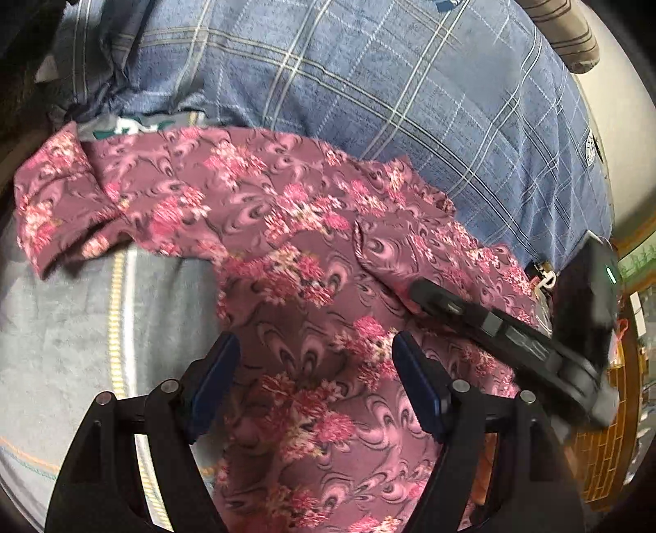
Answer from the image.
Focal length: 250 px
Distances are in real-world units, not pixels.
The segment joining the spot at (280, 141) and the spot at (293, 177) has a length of 5.3 cm.
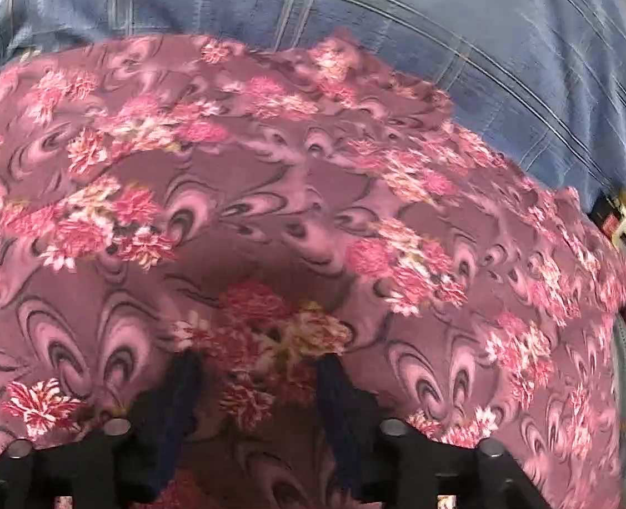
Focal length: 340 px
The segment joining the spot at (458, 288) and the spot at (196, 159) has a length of 14.9 cm.
